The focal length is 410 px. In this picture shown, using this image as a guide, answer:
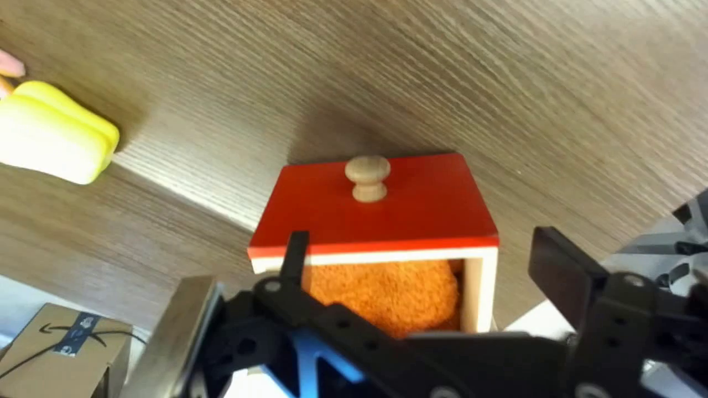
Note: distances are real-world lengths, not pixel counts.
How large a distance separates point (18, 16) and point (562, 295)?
11.99 inches

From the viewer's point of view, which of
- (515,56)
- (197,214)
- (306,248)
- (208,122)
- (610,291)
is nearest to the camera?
(610,291)

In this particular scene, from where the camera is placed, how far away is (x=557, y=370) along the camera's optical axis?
8.5 cm

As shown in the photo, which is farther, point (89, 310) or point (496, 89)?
point (89, 310)

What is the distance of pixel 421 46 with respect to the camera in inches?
8.76

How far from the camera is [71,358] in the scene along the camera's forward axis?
1.290 m

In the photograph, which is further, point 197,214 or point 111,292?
point 111,292

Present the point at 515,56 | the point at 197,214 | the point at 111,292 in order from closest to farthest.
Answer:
the point at 515,56 → the point at 197,214 → the point at 111,292

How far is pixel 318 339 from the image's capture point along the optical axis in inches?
3.42

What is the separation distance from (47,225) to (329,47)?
26.0 centimetres

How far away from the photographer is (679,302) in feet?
0.373

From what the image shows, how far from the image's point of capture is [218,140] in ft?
0.863

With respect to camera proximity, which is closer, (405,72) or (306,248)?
(306,248)

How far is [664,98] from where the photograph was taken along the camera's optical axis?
9.08 inches

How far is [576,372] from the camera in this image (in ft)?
0.242

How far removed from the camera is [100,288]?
34.9 cm

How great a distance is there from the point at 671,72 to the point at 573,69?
5.3cm

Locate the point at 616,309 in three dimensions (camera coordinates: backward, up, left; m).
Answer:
(-0.096, -0.026, -0.062)

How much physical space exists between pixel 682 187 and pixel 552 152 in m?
0.091

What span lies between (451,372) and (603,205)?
24.4 centimetres

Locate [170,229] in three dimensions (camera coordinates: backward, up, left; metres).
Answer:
(-0.308, -0.022, 0.140)

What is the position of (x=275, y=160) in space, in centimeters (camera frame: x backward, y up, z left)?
(-26.9, 2.7, 5.3)

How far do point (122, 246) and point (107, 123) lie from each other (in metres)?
0.115
